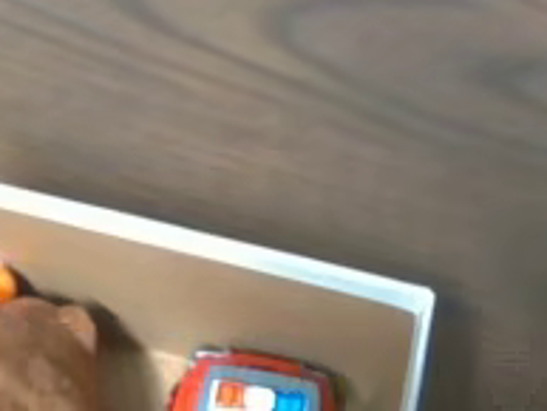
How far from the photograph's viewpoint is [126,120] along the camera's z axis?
16.93 inches

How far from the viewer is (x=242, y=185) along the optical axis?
41.7 cm

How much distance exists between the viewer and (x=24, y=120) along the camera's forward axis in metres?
0.425

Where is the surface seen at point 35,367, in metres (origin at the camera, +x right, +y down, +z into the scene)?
(-0.075, 0.051, 0.280)

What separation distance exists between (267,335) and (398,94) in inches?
6.52

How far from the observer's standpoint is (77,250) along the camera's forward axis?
30.8 cm

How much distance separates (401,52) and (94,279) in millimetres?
209

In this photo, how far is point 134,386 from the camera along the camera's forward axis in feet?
1.175

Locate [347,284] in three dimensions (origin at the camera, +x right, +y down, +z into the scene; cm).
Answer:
(2.1, 2.5, 29.1)

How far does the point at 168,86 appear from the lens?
0.442m

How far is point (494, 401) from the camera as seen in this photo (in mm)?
377

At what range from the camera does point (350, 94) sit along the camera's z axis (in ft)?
1.470

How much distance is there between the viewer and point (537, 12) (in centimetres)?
48.1

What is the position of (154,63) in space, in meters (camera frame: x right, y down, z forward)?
(-0.059, -0.068, 0.448)

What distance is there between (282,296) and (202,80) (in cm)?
17.2
